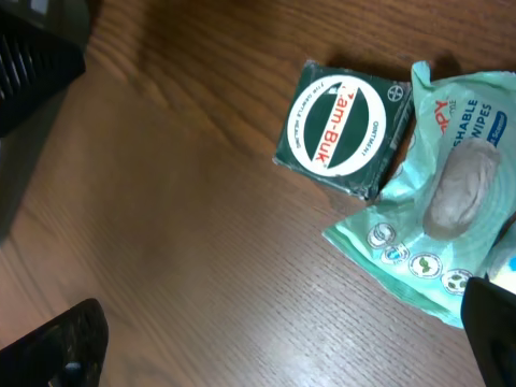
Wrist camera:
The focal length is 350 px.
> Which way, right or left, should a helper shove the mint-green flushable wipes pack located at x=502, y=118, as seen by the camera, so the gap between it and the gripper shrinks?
left
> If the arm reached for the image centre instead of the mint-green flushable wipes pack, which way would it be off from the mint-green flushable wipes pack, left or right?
left
